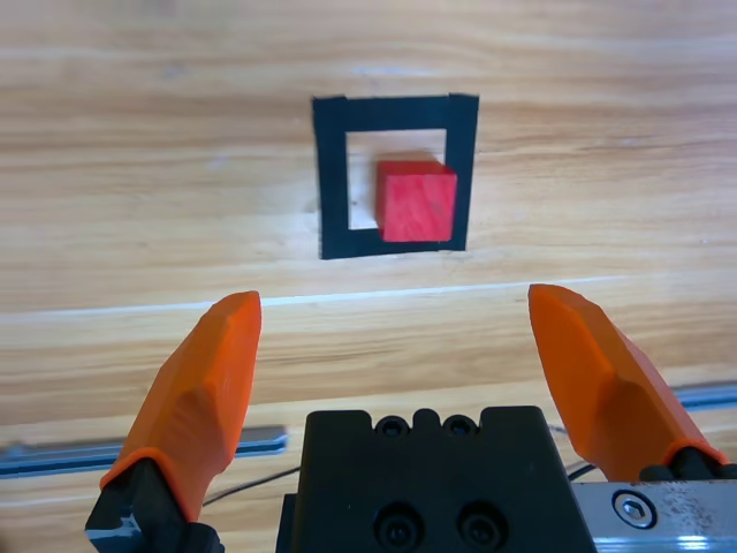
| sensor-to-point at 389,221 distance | 261 millimetres |
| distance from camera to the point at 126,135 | 263 millimetres |
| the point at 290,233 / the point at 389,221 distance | 74 millimetres |
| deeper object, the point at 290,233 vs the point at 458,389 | the point at 458,389 |
